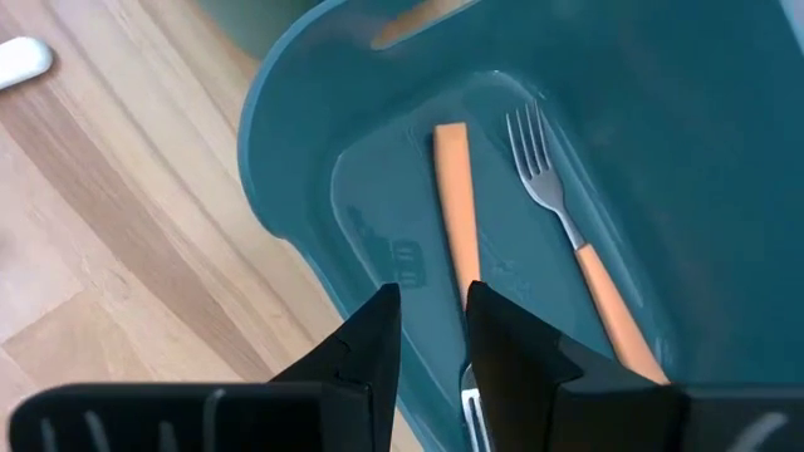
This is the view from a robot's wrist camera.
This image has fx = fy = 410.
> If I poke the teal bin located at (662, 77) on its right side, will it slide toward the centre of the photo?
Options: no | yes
yes
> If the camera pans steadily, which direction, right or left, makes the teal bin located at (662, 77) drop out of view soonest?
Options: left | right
left
